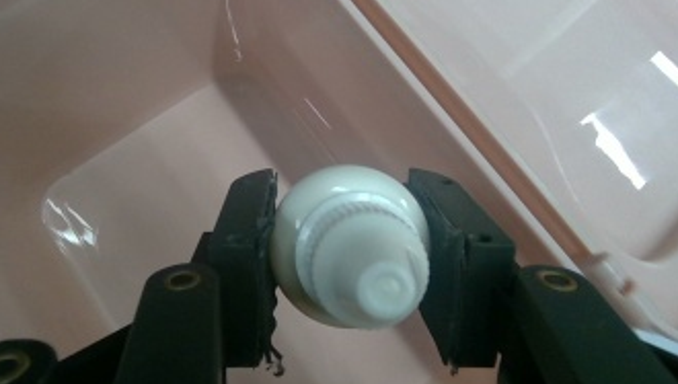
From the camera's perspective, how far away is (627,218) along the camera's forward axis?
175mm

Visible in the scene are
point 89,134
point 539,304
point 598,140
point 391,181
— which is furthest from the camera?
point 89,134

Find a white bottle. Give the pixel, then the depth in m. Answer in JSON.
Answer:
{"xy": [352, 255], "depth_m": 0.076}

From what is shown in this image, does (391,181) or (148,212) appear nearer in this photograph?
(391,181)

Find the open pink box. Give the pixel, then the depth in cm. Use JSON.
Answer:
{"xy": [23, 140], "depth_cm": 18.8}

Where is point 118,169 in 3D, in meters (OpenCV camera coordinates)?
(-0.122, -0.012, 0.238)

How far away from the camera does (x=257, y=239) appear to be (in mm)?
78

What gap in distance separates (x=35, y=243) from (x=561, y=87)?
25.6 cm

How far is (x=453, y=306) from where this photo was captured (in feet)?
0.266

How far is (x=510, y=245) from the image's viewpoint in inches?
3.10

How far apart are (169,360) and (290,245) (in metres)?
0.033

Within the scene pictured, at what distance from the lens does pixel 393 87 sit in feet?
0.505

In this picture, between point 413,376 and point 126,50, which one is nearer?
point 126,50

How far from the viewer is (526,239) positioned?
139mm

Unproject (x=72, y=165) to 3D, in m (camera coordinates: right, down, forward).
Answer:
(-0.145, -0.014, 0.231)

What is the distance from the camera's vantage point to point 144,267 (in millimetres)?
230

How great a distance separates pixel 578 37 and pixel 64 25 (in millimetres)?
205

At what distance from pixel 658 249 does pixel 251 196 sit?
6.14 inches

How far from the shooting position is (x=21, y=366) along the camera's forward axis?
55mm
